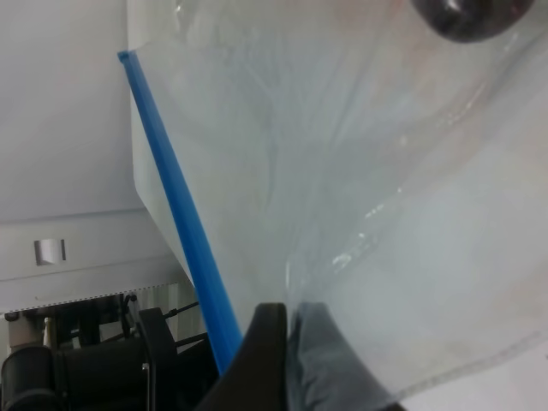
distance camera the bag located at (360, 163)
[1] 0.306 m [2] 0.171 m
1
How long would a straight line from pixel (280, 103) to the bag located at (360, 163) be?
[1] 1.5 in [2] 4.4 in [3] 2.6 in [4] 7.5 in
2
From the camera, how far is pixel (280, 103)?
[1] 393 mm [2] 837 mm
1
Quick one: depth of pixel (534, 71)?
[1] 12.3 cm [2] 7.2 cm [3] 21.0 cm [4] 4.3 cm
3
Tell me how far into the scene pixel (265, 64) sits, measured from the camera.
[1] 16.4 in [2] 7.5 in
1
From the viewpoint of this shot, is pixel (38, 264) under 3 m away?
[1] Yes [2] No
1
